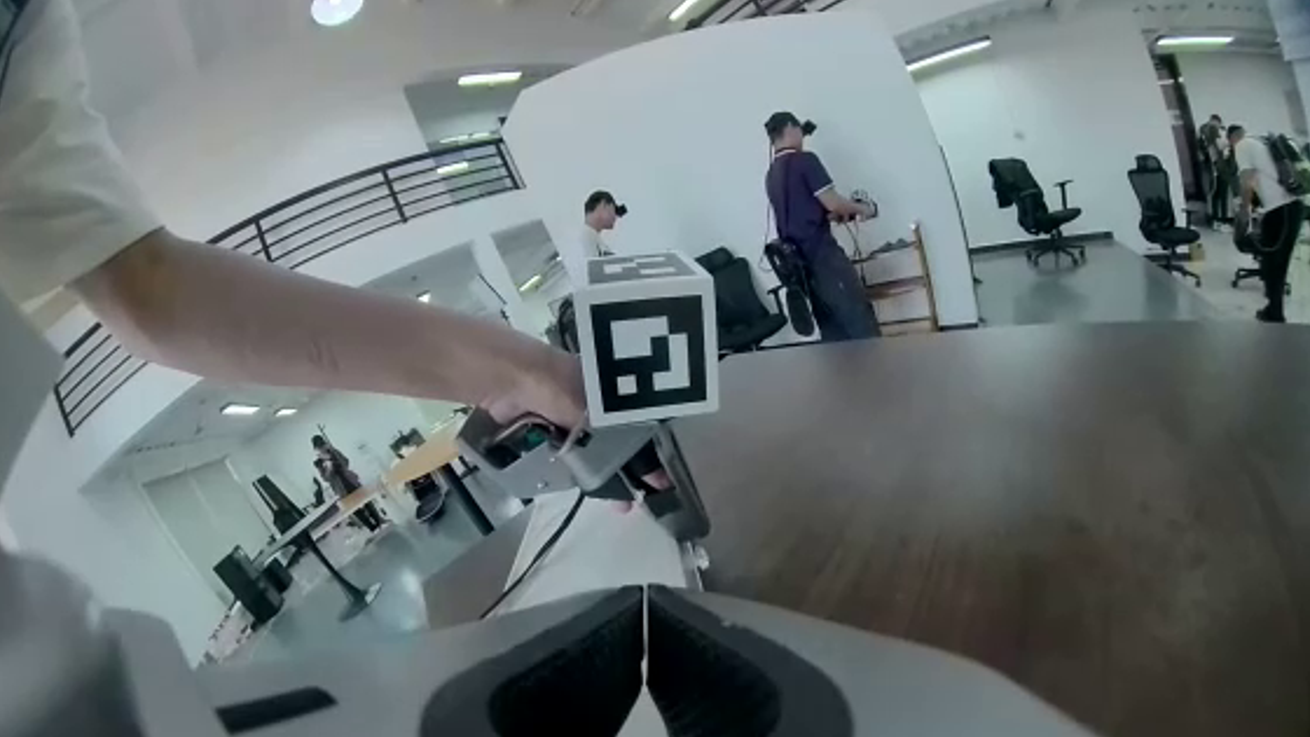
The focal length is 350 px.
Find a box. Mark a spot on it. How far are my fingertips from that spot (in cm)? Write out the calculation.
Where the fingertips would meet: pixel (624, 582), depth ≈ 10.7 cm
Box: pixel (649, 321), depth ≈ 15.2 cm
Forward = object depth − fingertip depth = 15.2 − 10.7 = 4.5 cm
Right of the fingertips ≈ 0.8 cm
Down from the fingertips ≈ -9.5 cm
Total distance = √(forward² + right² + down²) = √(4.5² + 0.8² + (-9.5)²) = 10.5 cm
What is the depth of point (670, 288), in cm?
14.8
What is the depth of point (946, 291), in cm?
180.8
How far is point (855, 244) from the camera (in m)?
2.022
